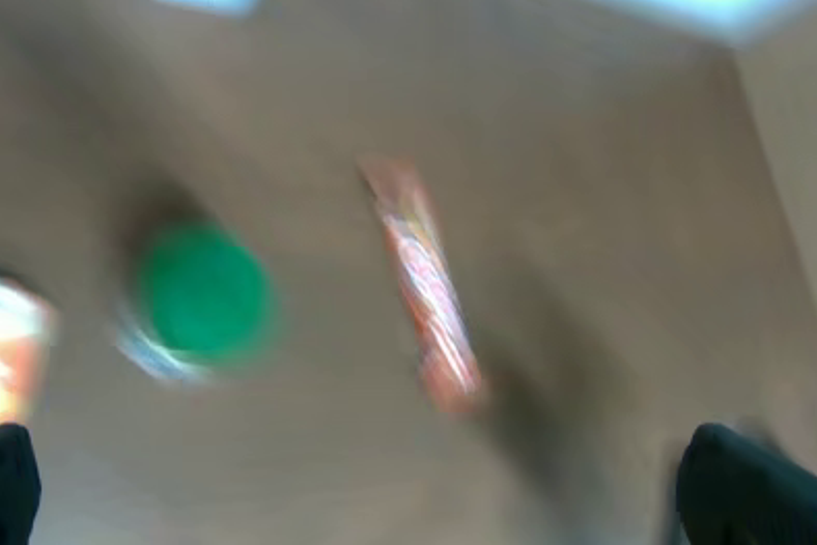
Q: What lateral correction lines the TCP up with the red snack packet located at x=453, y=378?
A: 76 mm to the right.
Q: How far is it, along the gripper's heading, from the fingertips to the red snack packet located at x=453, y=378?
A: About 342 mm.
